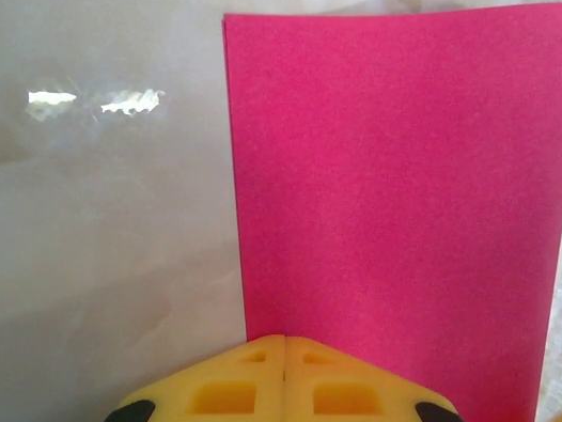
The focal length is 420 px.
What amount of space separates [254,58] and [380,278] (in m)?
0.059

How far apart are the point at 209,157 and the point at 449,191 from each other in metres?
0.065

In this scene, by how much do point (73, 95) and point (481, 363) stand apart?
13.8 cm

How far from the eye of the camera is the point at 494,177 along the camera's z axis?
0.113 meters

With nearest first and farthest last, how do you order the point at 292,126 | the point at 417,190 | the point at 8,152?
the point at 8,152 < the point at 292,126 < the point at 417,190

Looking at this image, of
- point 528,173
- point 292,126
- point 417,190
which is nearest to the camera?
point 292,126

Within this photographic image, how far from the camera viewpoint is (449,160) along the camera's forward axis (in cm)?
10.2

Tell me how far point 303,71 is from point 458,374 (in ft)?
0.349

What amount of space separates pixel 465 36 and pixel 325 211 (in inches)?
2.01

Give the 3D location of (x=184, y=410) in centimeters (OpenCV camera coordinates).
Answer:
(-1.4, 3.0, 6.3)

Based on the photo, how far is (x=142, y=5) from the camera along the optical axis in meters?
0.057

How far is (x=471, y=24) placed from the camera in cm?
9.3

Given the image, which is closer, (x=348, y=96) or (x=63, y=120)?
(x=63, y=120)

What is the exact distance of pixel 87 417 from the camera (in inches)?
2.69

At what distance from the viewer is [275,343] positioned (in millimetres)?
85

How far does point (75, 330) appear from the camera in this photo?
0.063 meters

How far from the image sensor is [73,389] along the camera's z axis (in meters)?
0.066

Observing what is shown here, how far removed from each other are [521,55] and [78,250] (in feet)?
0.360

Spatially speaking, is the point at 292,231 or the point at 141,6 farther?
the point at 292,231

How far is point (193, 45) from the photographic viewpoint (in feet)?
0.207

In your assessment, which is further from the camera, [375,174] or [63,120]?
[375,174]

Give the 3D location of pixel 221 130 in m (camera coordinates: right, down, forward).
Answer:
(-0.010, -0.013, 0.070)

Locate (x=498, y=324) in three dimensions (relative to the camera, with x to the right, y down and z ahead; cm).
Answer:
(7.0, 3.6, 13.4)
